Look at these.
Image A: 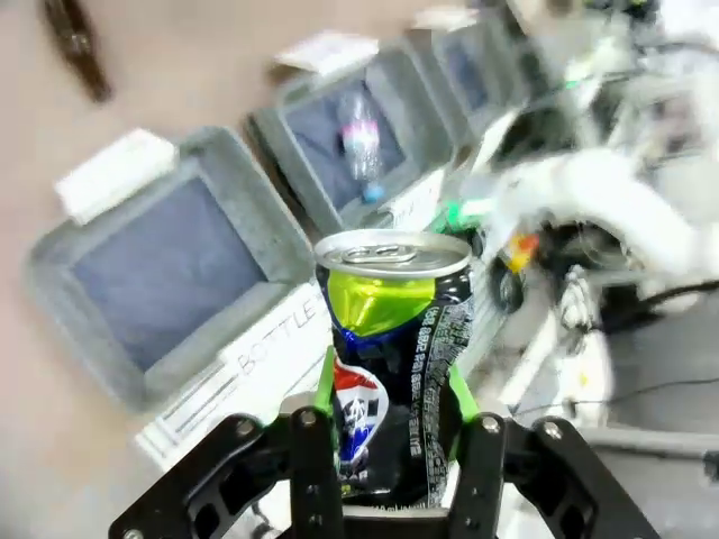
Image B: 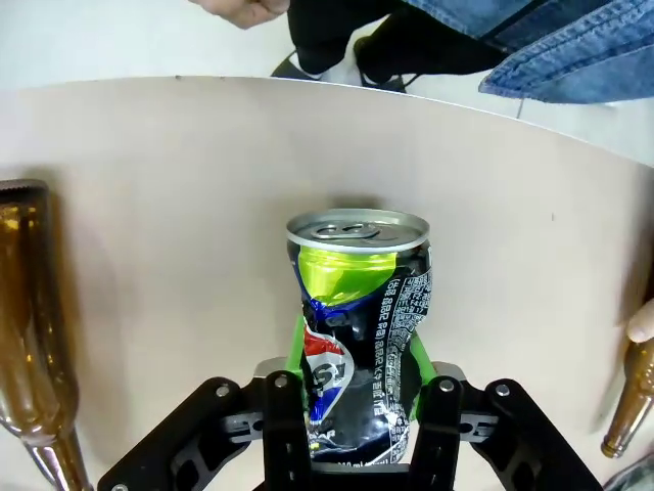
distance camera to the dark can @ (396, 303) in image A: 111 millimeters
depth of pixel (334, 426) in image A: 110 millimeters
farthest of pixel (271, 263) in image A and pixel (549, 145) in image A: pixel (549, 145) in image A
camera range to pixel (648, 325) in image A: 2505 millimeters
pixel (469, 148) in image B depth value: 155 millimeters
